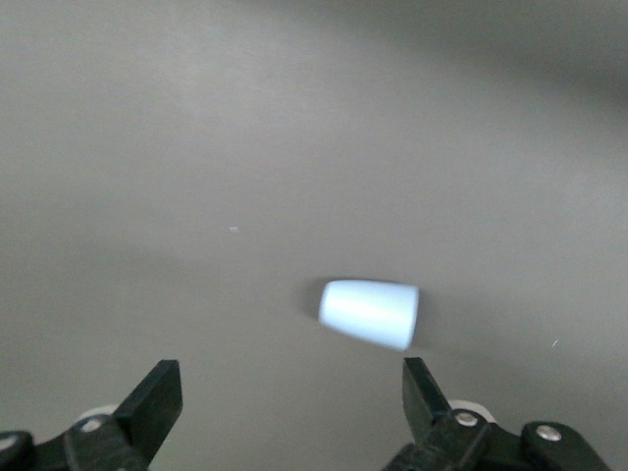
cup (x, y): 370,314
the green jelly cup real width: Green jelly cup not found.
